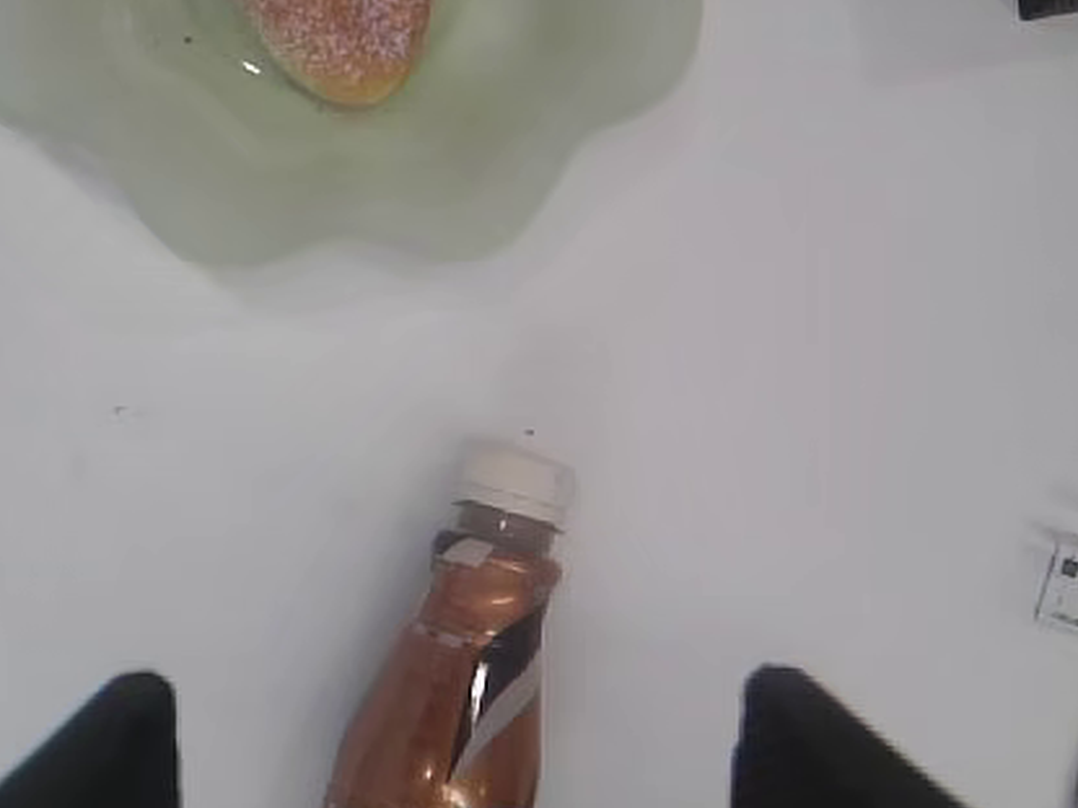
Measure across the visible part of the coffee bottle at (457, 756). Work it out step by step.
True size ≈ 5.4 cm
Edge pixels: (348, 725), (537, 779)
Size in the image = √((537 - 348)² + (779 - 725)²) = 197 px
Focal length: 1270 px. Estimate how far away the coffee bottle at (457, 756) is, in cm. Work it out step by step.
Depth = focal length × true size / size in the image = 1270 × 5.4 / 197 = 34.8 cm
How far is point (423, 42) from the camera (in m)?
0.396
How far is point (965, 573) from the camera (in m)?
0.402
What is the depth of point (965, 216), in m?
0.404
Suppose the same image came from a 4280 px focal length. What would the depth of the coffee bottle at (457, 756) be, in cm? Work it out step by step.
Depth = focal length × true size / size in the image = 4280 × 5.4 / 197 = 117.3 cm
